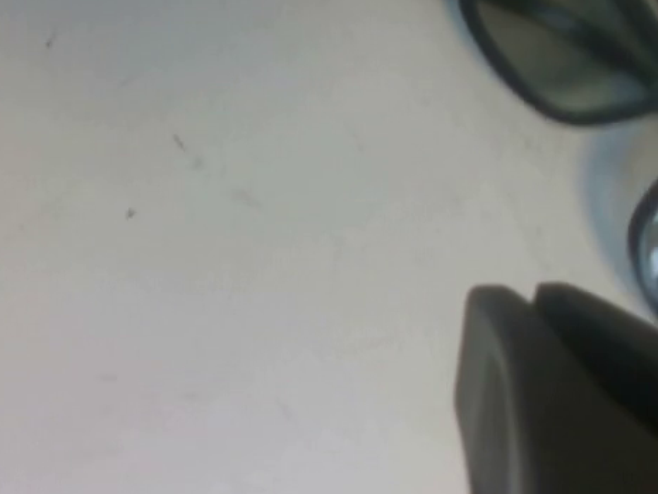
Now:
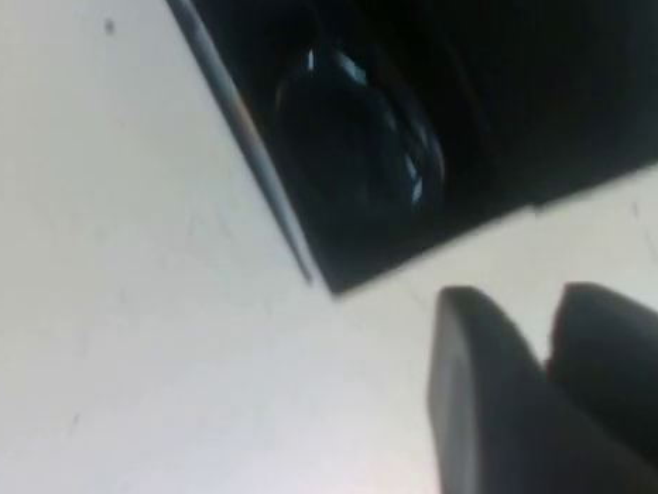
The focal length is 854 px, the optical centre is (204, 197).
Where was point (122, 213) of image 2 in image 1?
out of view
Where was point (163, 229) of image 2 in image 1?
out of view
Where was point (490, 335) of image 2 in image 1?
on the gripper
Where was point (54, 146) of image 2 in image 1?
out of view
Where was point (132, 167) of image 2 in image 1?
out of view
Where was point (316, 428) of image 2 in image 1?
[309, 6]
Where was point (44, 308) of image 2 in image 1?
out of view
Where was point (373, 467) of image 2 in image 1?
[382, 46]
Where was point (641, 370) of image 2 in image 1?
on the gripper
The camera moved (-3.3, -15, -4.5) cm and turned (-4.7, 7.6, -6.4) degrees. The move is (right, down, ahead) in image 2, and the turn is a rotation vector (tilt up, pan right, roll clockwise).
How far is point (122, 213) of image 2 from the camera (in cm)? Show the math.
In image 1: out of view, so can't triangulate
Estimated depth ~ 27.6 cm
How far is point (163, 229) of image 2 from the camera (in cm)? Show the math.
In image 1: out of view, so can't triangulate
Estimated depth ~ 27.7 cm
